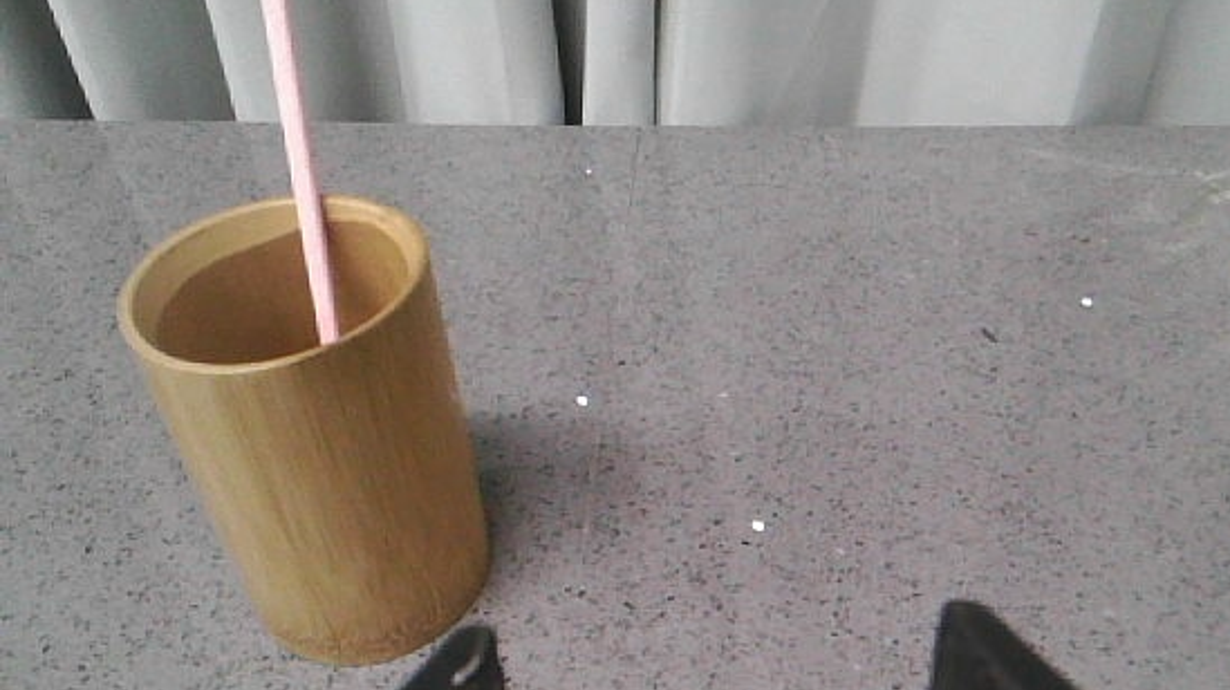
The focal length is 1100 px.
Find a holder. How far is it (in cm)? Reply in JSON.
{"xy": [312, 435], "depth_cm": 28.6}
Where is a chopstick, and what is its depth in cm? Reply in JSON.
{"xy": [294, 110], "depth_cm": 31.7}
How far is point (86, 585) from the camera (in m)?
0.382
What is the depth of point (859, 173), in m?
0.587
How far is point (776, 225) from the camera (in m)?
0.551
